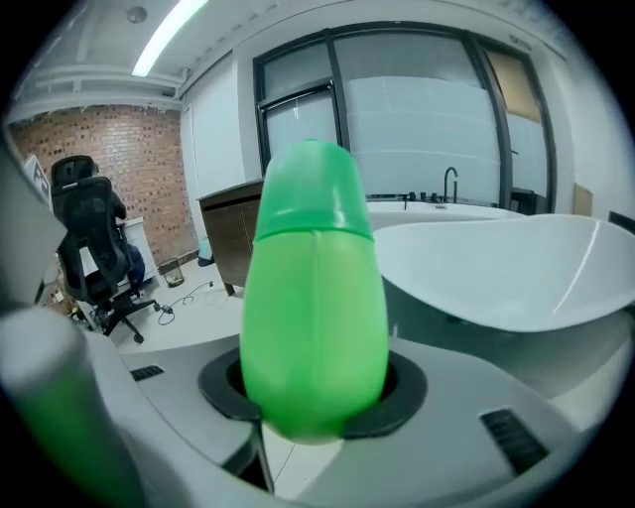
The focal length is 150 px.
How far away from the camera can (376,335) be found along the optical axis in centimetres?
5.4

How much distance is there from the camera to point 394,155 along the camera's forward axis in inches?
42.87

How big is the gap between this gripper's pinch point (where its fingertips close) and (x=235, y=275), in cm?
94.9

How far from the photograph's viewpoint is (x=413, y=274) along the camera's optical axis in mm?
510

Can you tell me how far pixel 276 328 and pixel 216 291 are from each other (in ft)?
4.43

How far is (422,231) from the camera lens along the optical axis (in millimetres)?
502

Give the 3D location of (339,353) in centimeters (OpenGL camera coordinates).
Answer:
(1.0, -3.8, -5.0)

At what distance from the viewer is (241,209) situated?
0.69 metres

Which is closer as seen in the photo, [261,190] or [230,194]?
[261,190]

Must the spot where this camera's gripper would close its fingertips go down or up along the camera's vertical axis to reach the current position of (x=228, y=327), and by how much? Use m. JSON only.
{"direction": "down", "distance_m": 0.390}

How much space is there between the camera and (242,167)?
1.26 meters

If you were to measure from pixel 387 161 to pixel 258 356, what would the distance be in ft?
5.01

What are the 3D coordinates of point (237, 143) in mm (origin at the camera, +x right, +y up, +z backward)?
(-747, 1062, -1185)

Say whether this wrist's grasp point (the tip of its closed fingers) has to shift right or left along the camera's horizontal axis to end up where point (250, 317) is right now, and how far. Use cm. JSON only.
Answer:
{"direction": "left", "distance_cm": 1.9}

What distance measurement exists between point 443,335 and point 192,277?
78.00 inches

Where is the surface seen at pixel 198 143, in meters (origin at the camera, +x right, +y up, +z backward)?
(-1.457, 1.375, -1.366)

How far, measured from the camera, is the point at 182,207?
1751mm

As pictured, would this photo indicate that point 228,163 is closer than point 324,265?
No

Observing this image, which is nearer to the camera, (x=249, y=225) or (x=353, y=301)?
(x=353, y=301)

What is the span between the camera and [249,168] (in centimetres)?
133.1

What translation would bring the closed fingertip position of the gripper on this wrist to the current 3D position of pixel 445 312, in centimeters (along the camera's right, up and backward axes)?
(16.4, -1.9, -3.0)

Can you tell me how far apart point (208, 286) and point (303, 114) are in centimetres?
186.7

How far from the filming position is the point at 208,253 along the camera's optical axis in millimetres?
1671

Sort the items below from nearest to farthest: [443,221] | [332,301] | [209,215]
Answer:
[332,301], [443,221], [209,215]

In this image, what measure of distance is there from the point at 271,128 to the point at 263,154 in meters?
0.31

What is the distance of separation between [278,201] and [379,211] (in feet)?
2.10

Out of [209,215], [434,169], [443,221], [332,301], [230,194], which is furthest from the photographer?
[434,169]
